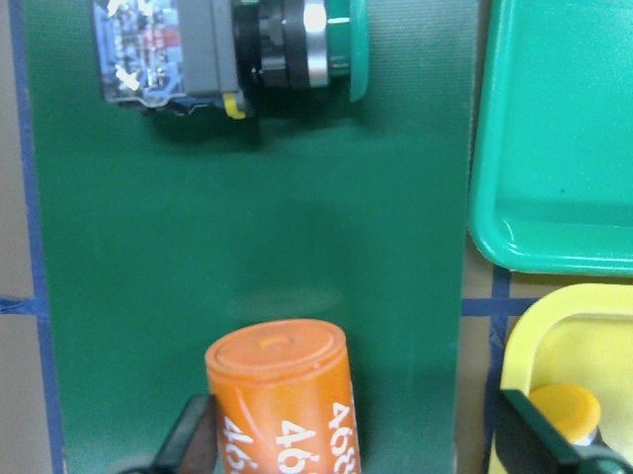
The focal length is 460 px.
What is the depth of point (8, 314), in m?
0.24
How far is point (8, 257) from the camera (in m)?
0.23
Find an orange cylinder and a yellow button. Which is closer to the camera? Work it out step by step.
Orange cylinder: pixel (280, 382), depth: about 13.3 cm
Yellow button: pixel (570, 407), depth: about 22.7 cm
Compare the depths: 13.3 < 22.7
Answer: orange cylinder
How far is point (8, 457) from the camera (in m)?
0.25
